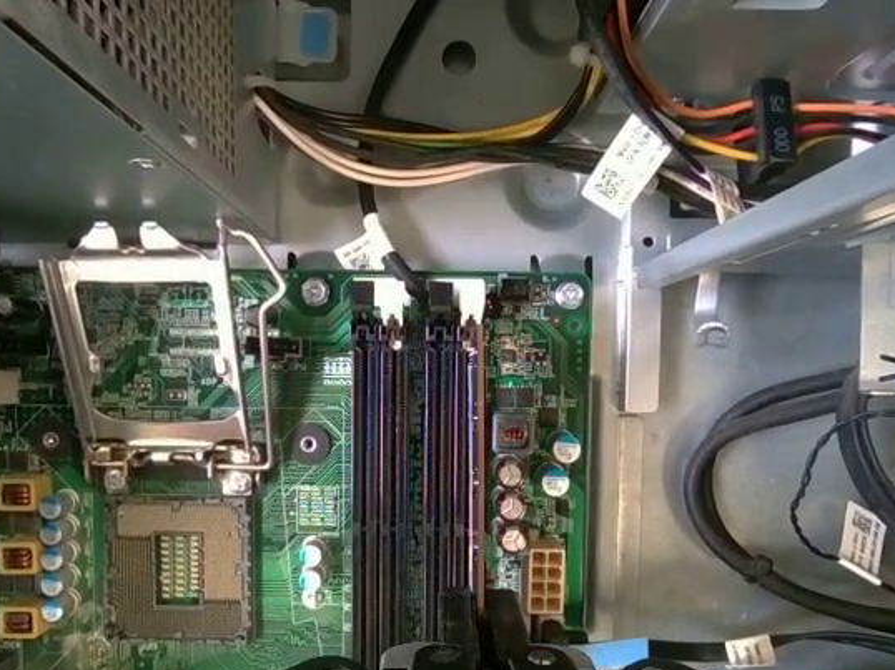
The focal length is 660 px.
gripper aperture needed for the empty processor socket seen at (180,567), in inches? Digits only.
1.6
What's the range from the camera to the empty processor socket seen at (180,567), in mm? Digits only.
190
